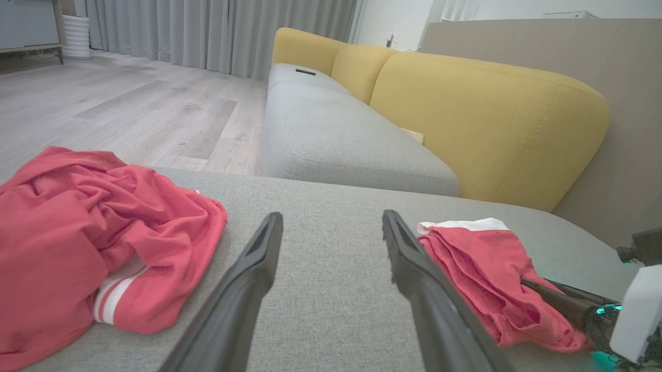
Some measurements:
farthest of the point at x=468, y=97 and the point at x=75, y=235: point at x=468, y=97
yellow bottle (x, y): not found
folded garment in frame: 1
